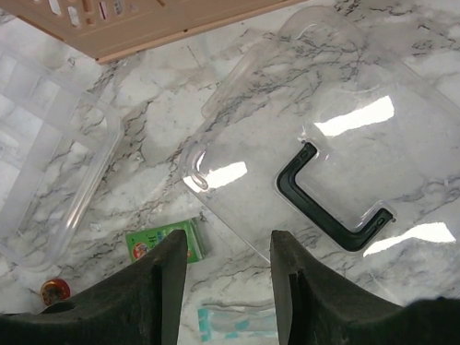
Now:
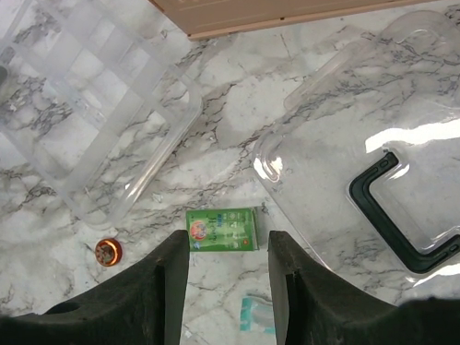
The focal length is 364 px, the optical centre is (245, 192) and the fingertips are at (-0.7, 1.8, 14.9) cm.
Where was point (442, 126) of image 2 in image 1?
[350, 110]
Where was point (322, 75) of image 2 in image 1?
[233, 79]
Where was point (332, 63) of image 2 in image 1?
[240, 66]
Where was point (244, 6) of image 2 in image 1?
[144, 24]
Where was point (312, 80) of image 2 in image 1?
[225, 85]
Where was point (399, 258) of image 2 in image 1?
[335, 241]
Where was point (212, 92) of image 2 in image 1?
[131, 112]
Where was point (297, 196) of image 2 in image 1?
[231, 200]
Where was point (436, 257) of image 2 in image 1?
[367, 233]
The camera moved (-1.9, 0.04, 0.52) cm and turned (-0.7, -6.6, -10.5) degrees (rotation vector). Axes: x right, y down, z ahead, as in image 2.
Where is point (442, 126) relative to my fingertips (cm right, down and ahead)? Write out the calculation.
In image 1: (350, 110)
Lens distortion: small
With the camera's turn undone = (350, 110) rotated by (0.7, 6.6, 10.5) degrees = (412, 127)
Parallax in x = 412 − 442 = -30 px
Pixels from centre = 412 − 245 = 167 px
Depth = (focal length × move right − pixels from centre × move ahead) ÷ parallax = (364 × (-1.9) − 167 × 0.52) ÷ (-30) = (-691.6 − 86.84) ÷ (-30) = -778.44 ÷ (-30) = 25.9 cm
Right of the camera = (x − centre x) × depth ÷ focal length = (442 − 245) × 25.9 ÷ 364 = 14.0 cm
Down from the camera = (y − centre y) × depth ÷ focal length = (126 − 192) × 25.9 ÷ 364 = -4.7 cm
From the fingertips = (right, down, depth) − fingertips = (14.0, -4.7, 25.9) − (-0.7, 1.8, 14.9) = (14.7, -6.5, 11.0) cm
Would closing now pinch that exact spot? no
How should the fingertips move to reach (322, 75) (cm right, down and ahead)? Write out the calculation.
In image 1: (233, 79)
Lens distortion: small
With the camera's turn undone = (233, 79) rotated by (0.7, 6.6, 10.5) degrees = (296, 77)
Parallax in x = 296 − 322 = -26 px
Pixels from centre = 296 − 245 = 51 px
Depth = (focal length × move right − pixels from centre × move ahead) ÷ parallax = (364 × (-1.9) − 51 × 0.52) ÷ (-26) = (-691.6 − 26.52) ÷ (-26) = -718.12 ÷ (-26) = 27.6 cm
Right of the camera = (x − centre x) × depth ÷ focal length = (322 − 245) × 27.6 ÷ 364 = 5.8 cm
Down from the camera = (y − centre y) × depth ÷ focal length = (75 − 192) × 27.6 ÷ 364 = -8.9 cm
From the fingertips = (right, down, depth) − fingertips = (5.8, -8.9, 27.6) − (-0.7, 1.8, 14.9) = (6.5, -10.7, 12.7) cm
Would closing now pinch that exact spot? no
